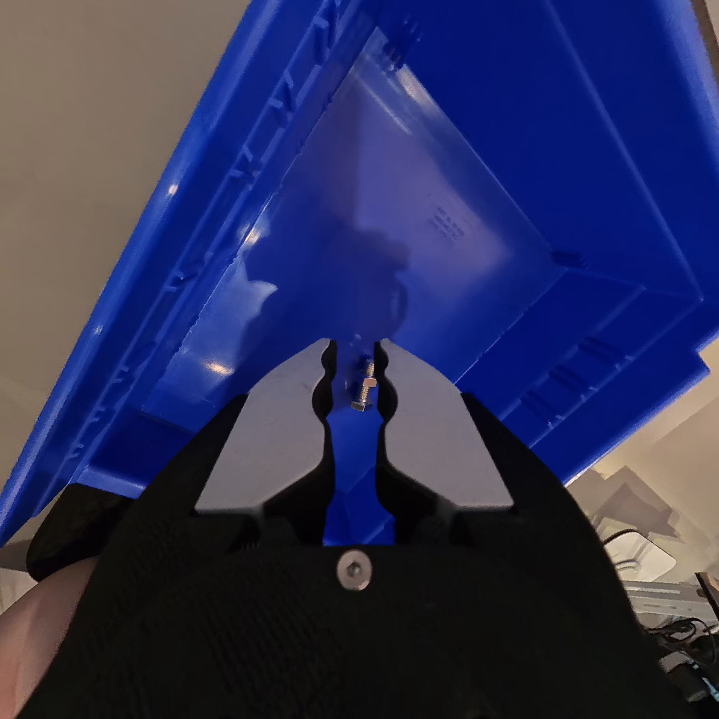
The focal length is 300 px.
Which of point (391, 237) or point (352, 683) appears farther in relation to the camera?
point (391, 237)

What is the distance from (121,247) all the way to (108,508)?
7.53 inches

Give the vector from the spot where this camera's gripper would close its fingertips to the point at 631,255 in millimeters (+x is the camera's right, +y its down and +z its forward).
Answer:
(145, -48, 13)

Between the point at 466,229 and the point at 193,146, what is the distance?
16.3 centimetres

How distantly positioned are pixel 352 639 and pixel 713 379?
43.6 cm

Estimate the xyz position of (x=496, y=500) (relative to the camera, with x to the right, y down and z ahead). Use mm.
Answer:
(30, 30, 65)

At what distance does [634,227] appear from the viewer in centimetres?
14.1

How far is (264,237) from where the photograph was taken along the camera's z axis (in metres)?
0.174

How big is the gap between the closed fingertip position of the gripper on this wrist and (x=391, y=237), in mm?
83

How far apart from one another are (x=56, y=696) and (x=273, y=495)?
0.121ft

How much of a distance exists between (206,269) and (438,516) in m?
0.140

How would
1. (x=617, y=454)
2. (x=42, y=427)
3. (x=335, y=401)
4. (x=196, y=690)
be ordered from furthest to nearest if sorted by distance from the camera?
1. (x=617, y=454)
2. (x=335, y=401)
3. (x=42, y=427)
4. (x=196, y=690)

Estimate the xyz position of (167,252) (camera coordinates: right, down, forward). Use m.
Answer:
(-0.059, -0.033, 0.092)

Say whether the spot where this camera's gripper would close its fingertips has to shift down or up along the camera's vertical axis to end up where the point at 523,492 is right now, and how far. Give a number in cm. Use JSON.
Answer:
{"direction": "down", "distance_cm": 3.6}

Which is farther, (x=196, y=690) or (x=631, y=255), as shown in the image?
(x=631, y=255)

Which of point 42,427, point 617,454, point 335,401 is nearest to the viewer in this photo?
point 42,427

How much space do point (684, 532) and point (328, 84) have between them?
2.619 ft

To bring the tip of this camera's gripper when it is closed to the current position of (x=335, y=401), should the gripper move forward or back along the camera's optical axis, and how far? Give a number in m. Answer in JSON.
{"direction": "forward", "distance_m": 0.090}

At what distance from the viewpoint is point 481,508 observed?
0.209 ft

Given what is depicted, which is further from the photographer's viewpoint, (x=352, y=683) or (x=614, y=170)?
(x=614, y=170)

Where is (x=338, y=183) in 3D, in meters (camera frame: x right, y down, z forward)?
(-0.012, -0.098, 0.168)

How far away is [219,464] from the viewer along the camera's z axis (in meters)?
0.073

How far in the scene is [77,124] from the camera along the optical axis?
141 mm

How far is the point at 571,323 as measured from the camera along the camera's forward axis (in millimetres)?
195

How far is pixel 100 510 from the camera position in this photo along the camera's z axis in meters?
0.225

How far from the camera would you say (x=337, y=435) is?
252 millimetres

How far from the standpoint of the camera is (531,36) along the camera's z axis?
10.0cm
